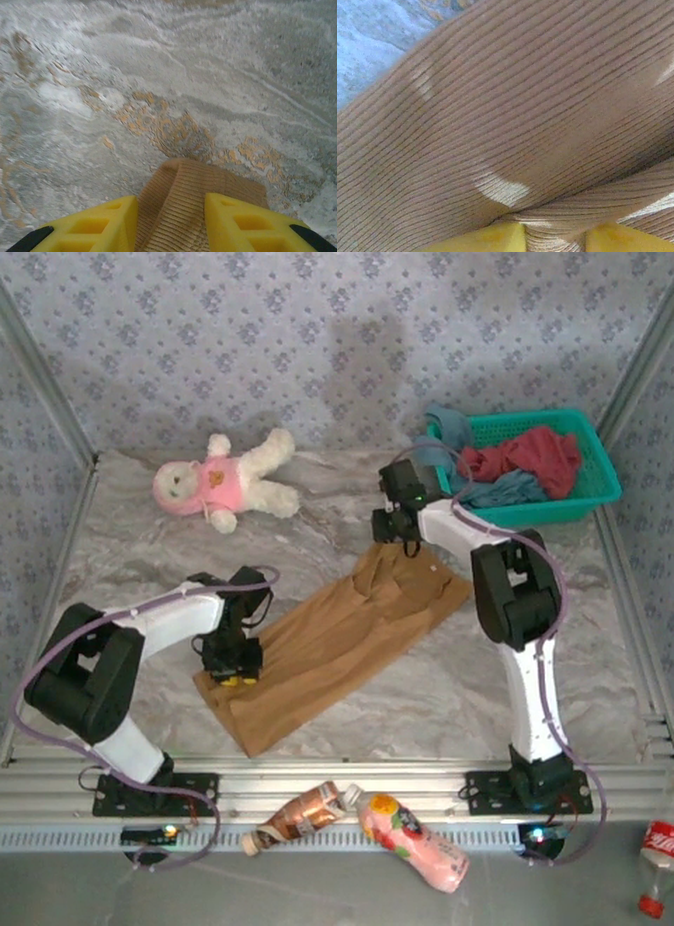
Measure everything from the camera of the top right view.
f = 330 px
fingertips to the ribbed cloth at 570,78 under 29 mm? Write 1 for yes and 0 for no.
0
